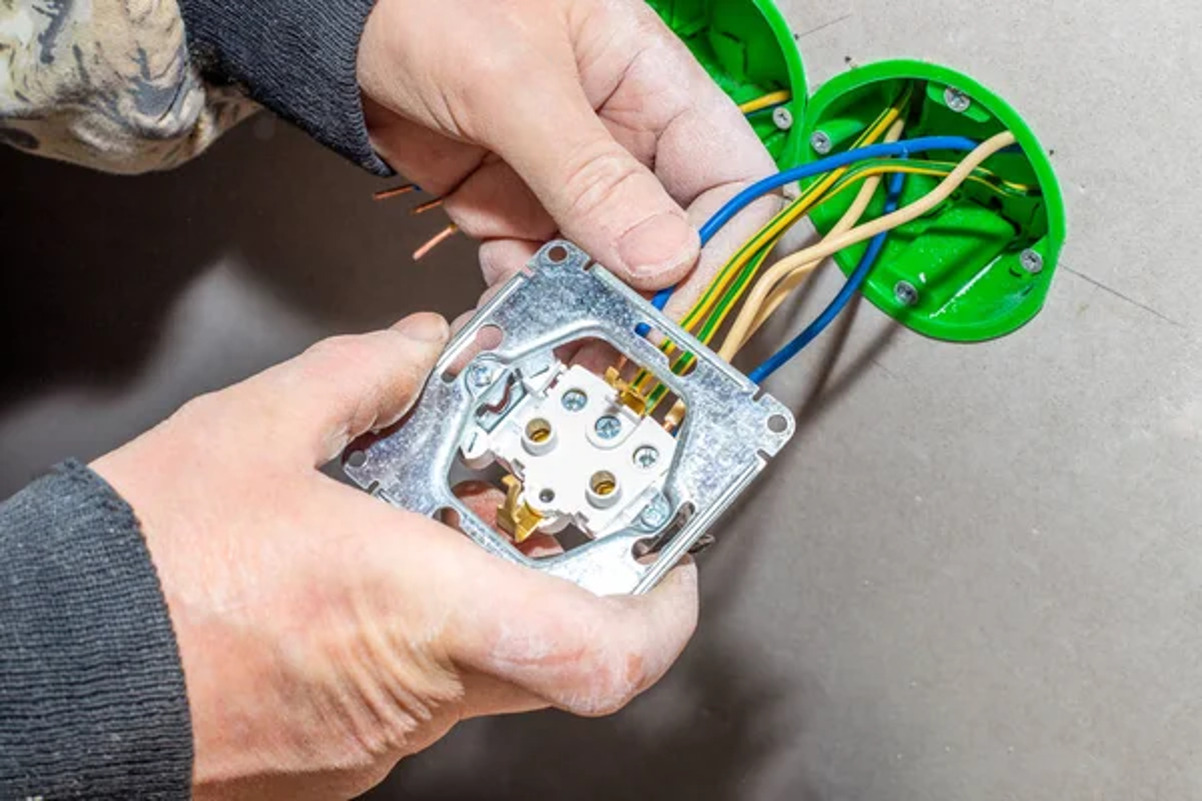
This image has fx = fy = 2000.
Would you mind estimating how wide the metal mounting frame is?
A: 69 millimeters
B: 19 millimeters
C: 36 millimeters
A
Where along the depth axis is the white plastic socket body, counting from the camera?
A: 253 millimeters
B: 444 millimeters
B
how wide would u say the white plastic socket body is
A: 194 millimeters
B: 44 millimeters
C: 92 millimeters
B
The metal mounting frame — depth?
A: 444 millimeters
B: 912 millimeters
A
